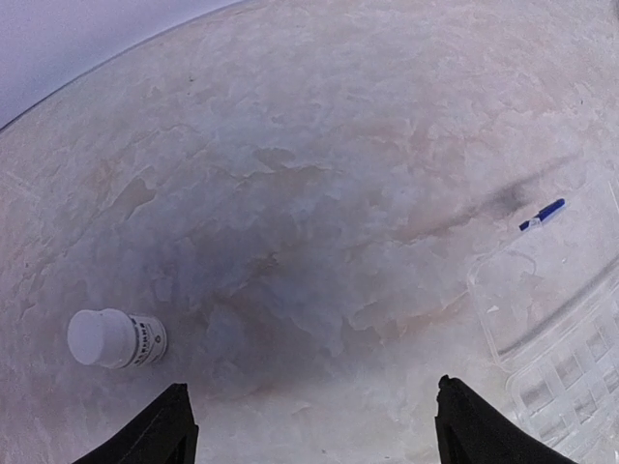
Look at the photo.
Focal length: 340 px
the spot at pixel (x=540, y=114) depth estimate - 8 inches
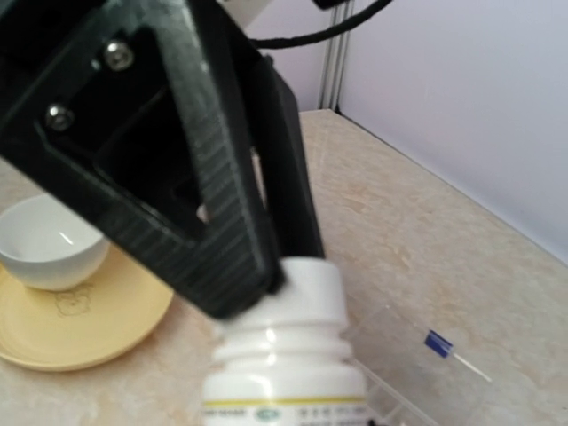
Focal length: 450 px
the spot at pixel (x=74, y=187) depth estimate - 4 inches
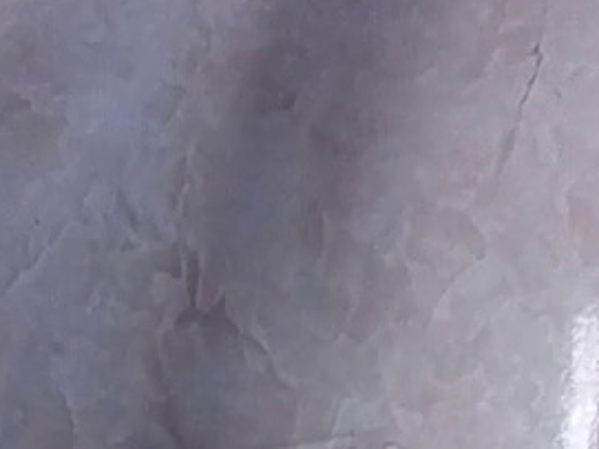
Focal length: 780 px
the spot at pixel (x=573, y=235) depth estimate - 11 inches
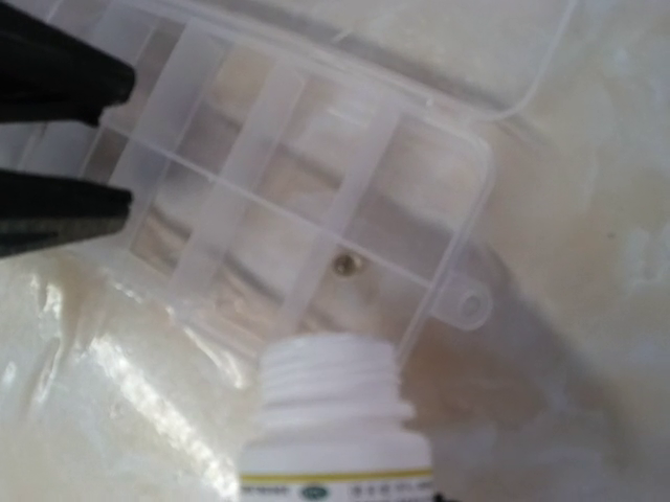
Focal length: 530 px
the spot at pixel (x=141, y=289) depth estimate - 5 inches
